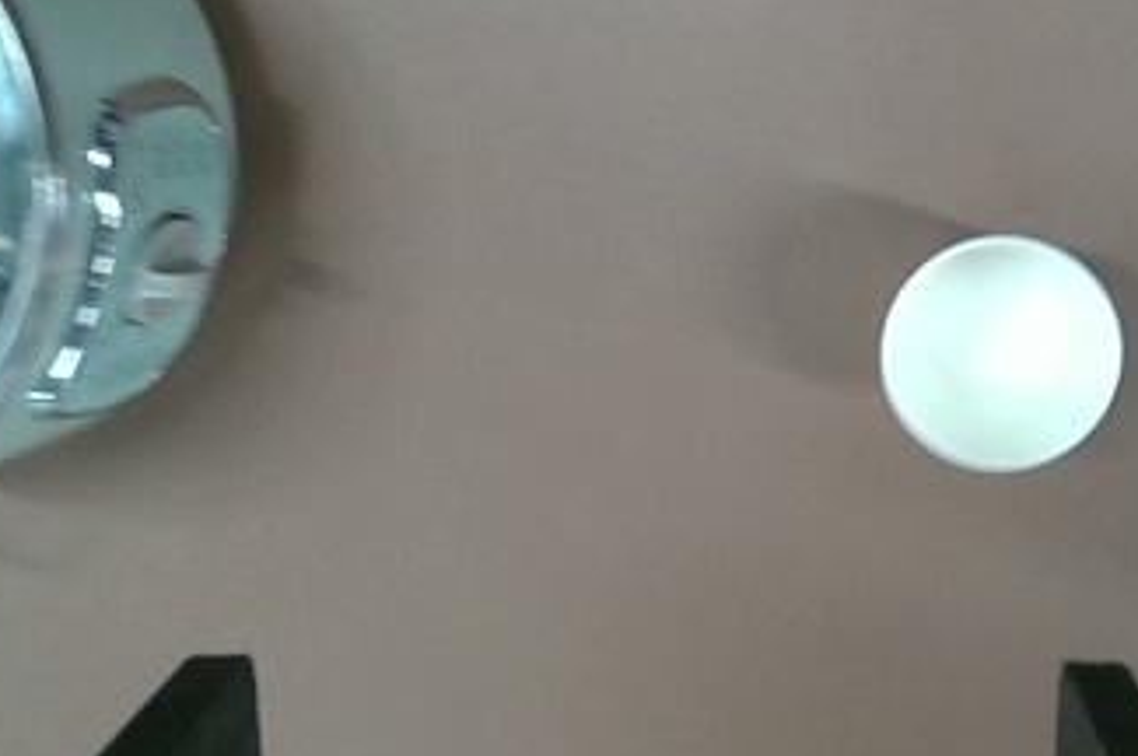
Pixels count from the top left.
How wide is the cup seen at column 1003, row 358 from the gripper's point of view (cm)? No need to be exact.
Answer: 8
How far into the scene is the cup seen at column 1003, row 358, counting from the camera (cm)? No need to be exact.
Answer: 46
